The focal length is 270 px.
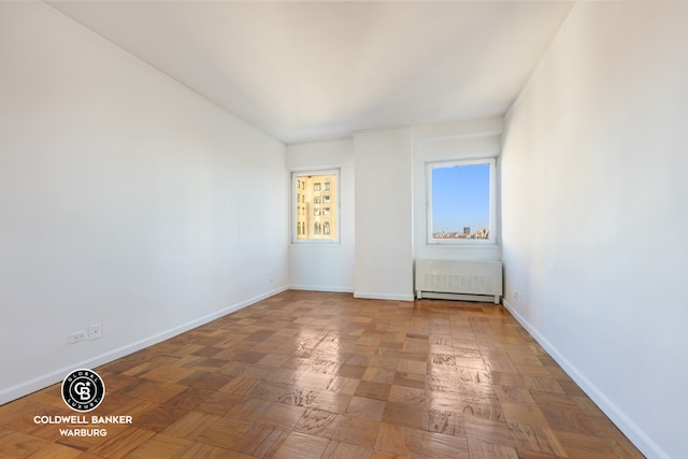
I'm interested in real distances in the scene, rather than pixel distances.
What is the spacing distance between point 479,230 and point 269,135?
3951 mm

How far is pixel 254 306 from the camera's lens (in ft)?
13.6

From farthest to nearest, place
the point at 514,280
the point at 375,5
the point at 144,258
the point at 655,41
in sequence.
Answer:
the point at 514,280
the point at 144,258
the point at 375,5
the point at 655,41

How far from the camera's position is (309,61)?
8.81 feet

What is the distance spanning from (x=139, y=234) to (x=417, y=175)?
4034 millimetres

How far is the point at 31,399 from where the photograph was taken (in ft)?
6.00

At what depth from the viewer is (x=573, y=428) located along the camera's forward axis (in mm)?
1526

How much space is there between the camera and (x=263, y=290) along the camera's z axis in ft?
15.2

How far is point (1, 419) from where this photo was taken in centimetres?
162

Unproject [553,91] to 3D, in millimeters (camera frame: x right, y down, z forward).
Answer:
(1839, -1210, 2418)

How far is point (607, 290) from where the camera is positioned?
1.64 metres

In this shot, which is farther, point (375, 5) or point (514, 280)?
point (514, 280)

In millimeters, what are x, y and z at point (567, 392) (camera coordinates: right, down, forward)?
(1512, 1107, 1863)

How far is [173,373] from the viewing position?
2.18m

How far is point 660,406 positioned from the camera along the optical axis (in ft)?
4.12

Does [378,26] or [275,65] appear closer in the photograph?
[378,26]

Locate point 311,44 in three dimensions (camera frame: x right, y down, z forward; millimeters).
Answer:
(-290, -1634, 2430)

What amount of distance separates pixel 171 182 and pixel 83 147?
82 centimetres

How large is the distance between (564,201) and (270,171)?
13.5 ft

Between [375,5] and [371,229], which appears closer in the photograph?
[375,5]

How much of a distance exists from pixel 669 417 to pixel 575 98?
2.00 metres

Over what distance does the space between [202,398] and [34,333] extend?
1.28 metres

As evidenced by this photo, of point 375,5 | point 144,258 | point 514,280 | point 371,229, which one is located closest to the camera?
point 375,5
